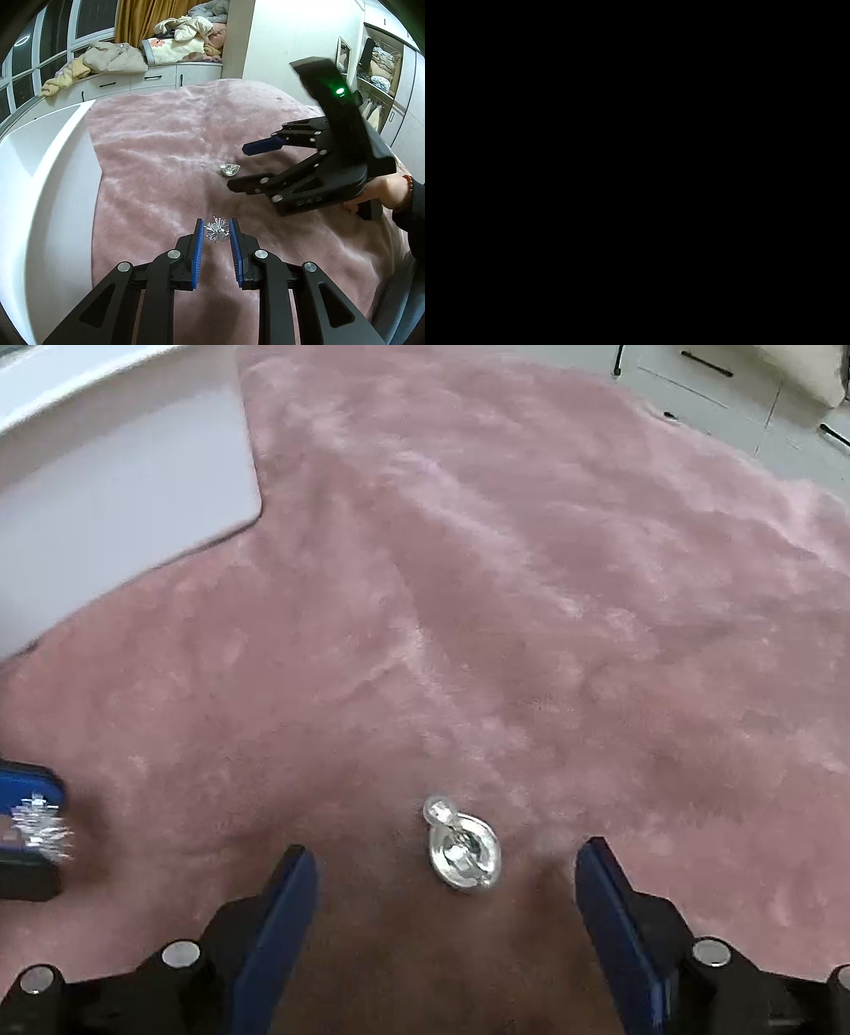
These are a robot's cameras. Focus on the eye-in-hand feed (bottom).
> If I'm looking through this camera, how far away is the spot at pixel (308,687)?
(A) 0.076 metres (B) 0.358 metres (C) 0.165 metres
(C) 0.165 metres
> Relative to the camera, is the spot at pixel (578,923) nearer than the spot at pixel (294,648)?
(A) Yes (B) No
(A) Yes
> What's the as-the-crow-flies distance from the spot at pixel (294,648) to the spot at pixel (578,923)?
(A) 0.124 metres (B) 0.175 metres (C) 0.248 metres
(A) 0.124 metres
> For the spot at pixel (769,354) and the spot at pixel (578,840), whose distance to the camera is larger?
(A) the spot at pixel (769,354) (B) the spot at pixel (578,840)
(A) the spot at pixel (769,354)
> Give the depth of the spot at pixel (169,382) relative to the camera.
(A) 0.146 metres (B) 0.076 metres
(A) 0.146 metres
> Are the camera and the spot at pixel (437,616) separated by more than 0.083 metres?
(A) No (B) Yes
(B) Yes
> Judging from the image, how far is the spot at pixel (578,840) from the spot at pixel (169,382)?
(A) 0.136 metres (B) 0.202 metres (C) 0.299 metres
(B) 0.202 metres
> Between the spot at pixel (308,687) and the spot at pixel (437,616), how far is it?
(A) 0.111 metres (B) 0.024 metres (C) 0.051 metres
(C) 0.051 metres
